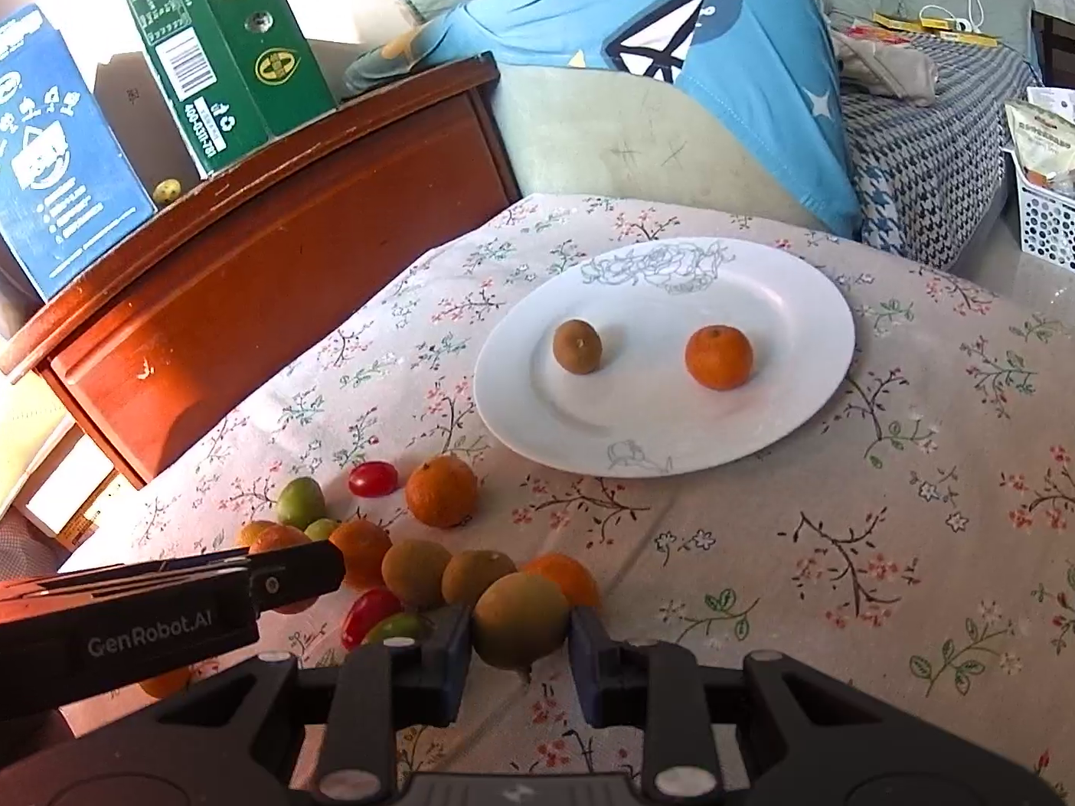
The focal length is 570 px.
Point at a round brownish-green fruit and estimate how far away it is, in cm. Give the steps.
Pixel: (471, 571)
Endpoints: (442, 599), (498, 551)
Span in the image = √((498 - 442)² + (599 - 551)²) = 74 px
Real span ≈ 2.8 cm
Distance from the camera = focal length · real span / span in the image = 570 · 2.8 / 74 = 21.6 cm
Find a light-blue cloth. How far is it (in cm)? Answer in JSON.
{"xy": [739, 39], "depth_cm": 25.2}
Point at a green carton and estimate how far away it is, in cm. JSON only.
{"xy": [233, 63], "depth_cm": 29.4}
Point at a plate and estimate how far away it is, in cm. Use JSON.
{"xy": [637, 416], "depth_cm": 26.2}
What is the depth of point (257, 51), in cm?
29.9
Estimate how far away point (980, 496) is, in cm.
17.3
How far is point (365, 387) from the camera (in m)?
0.38
